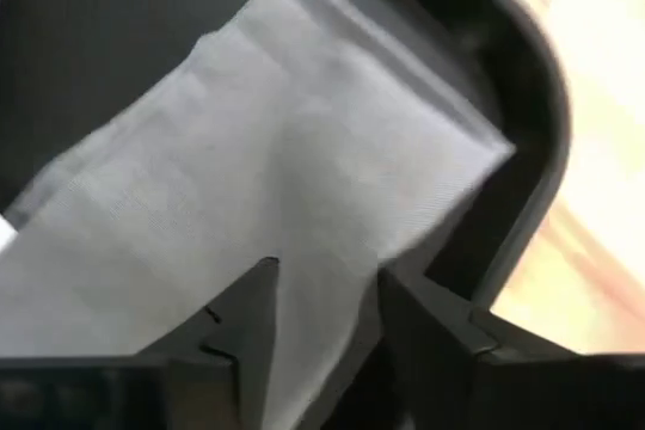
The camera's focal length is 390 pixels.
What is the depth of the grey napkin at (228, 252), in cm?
14.9
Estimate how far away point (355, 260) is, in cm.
16.3
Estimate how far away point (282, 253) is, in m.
0.15
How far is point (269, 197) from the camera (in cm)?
15.7
